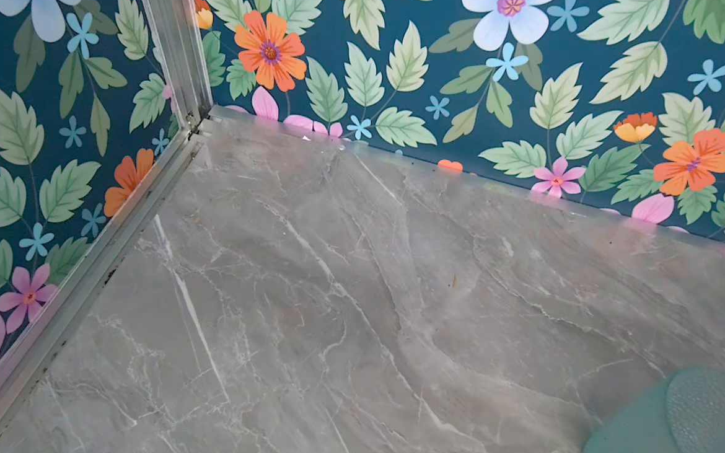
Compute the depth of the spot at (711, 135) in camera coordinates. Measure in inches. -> around 17.5in
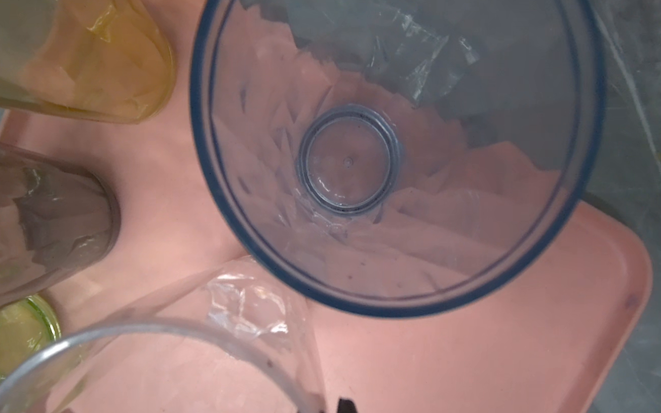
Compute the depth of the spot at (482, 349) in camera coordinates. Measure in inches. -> around 8.5in
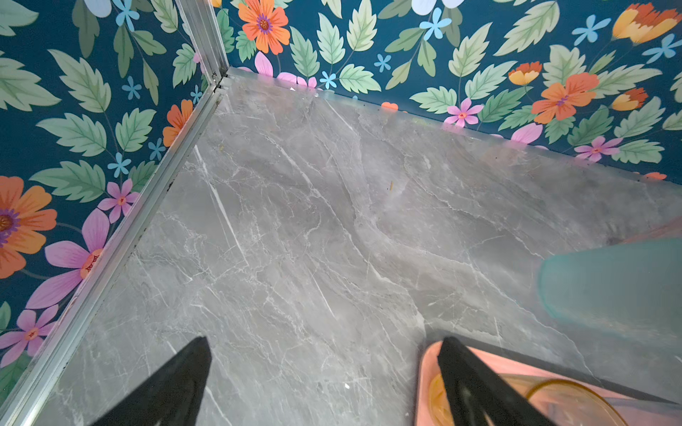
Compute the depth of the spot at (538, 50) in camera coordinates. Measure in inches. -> around 13.3in
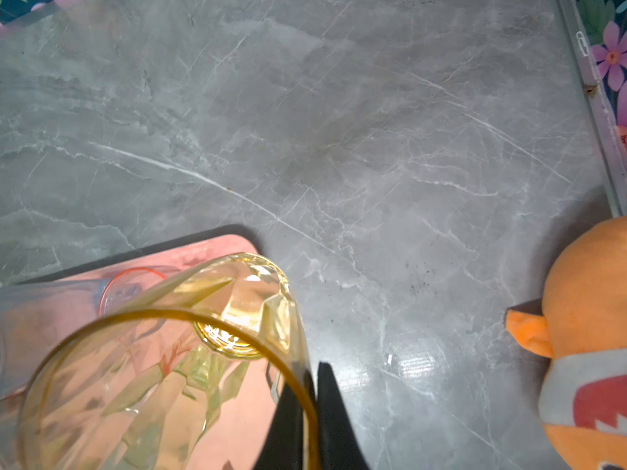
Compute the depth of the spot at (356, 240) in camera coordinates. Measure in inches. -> around 11.5in
